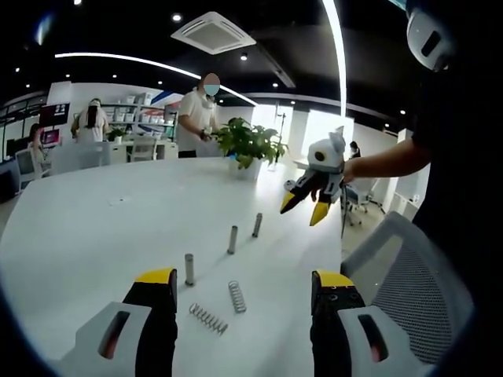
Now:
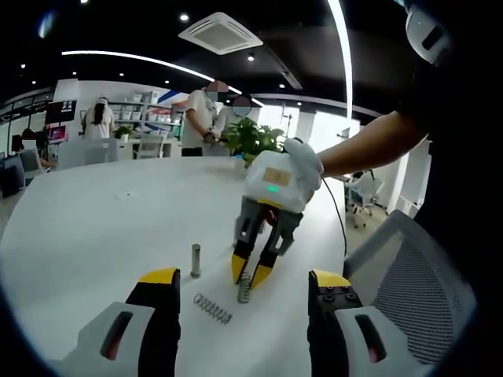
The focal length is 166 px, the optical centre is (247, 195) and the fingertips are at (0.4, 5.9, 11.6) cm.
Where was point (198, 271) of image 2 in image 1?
[192, 280]
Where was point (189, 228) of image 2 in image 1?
[183, 235]
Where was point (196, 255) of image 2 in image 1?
[189, 265]
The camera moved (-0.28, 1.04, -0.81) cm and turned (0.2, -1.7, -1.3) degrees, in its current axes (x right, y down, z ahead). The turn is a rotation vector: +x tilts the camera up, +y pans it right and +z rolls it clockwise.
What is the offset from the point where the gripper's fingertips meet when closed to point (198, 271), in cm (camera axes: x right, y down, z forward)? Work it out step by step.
Match in image 1: (192, 280)
Lens distortion: too large to triangulate
Estimated depth ≈ 22.1 cm
Right of the camera ≈ -7.3 cm
Down from the camera ≈ 11.3 cm
From the fingertips = (right, down, depth) − fingertips = (-7.3, 11.3, 22.1) − (0.4, 5.9, 11.6) = (-7.7, 5.4, 10.5) cm
Is that point where the fingertips would close? no
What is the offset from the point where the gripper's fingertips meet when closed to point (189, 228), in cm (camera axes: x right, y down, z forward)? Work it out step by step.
Match in image 1: (183, 235)
Lens distortion: small
Corrected for the turn = (183, 235) rotated by (-0.2, 1.7, 1.3) degrees = (188, 234)
Disparity in y = 234 − 228 = 6 px, too small to triangulate
Estimated depth ≈ 34.5 cm
Right of the camera ≈ -12.9 cm
Down from the camera ≈ 7.3 cm
From the fingertips = (right, down, depth) − fingertips = (-12.9, 7.3, 34.5) − (0.4, 5.9, 11.6) = (-13.3, 1.4, 22.9) cm
Is that point where the fingertips would close? no
